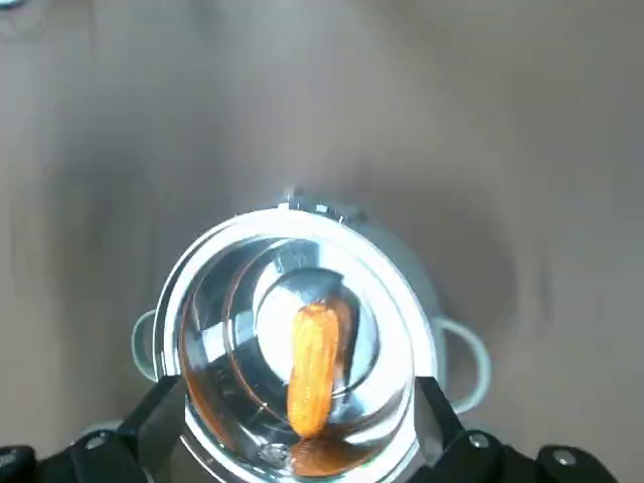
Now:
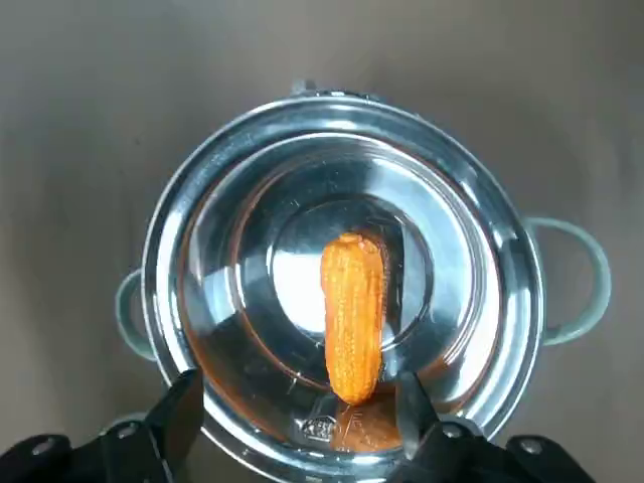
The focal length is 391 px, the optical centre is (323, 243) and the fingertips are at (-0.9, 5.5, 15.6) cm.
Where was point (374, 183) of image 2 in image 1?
[342, 266]
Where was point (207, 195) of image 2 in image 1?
[209, 267]
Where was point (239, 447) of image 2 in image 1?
[206, 456]
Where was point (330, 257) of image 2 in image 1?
[299, 321]
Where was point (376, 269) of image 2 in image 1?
[332, 335]
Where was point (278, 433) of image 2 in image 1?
[237, 449]
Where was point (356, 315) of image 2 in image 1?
[313, 369]
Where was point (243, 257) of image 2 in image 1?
[234, 309]
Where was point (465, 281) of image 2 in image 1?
[402, 354]
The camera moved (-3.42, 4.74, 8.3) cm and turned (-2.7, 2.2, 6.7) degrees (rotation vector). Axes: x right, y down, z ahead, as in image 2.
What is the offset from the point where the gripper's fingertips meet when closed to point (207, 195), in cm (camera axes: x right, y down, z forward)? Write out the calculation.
Same point in image 1: (209, 267)
Lens distortion: small
Corrected for the turn = (209, 267) rotated by (2.7, -2.2, -6.7) degrees = (195, 263)
Parallax in y = 263 - 195 = 68 px
Pixels from centre = 263 - 243 = 20 px
Depth = (focal length * move down - pixels from centre * move ahead) / parallax = (391 * 4.74 - 20 * 8.3) / 68 = (1853.34 - 166) / 68 = 1687.34 / 68 = 24.8 cm
Right of the camera = (x - centre x) * depth / focal length = (207 - 323) * 24.8 / 391 = -7.4 cm
Down from the camera = (y - centre y) * depth / focal length = (195 - 243) * 24.8 / 391 = -3.0 cm
From the fingertips = (right, down, depth) - fingertips = (-7.4, -3.0, 24.8) - (-0.9, 5.5, 15.6) = (-6.5, -8.5, 9.2) cm
Between the fingers? no
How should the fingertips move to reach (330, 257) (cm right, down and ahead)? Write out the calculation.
Same point in image 1: (299, 321)
Lens distortion: small
Corrected for the turn = (299, 321) rotated by (2.7, -2.2, -6.7) degrees = (292, 305)
Parallax in y = 305 - 257 = 48 px
Pixels from centre = 305 - 243 = 62 px
Depth = (focal length * move down - pixels from centre * move ahead) / parallax = (391 * 4.74 - 62 * 8.3) / 48 = (1853.34 - 514.6) / 48 = 1338.74 / 48 = 27.9 cm
Right of the camera = (x - centre x) * depth / focal length = (330 - 323) * 27.9 / 391 = 0.5 cm
Down from the camera = (y - centre y) * depth / focal length = (257 - 243) * 27.9 / 391 = 1.0 cm
From the fingertips = (right, down, depth) - fingertips = (0.5, 1.0, 27.9) - (-0.9, 5.5, 15.6) = (1.4, -4.5, 12.3) cm
Between the fingers? no
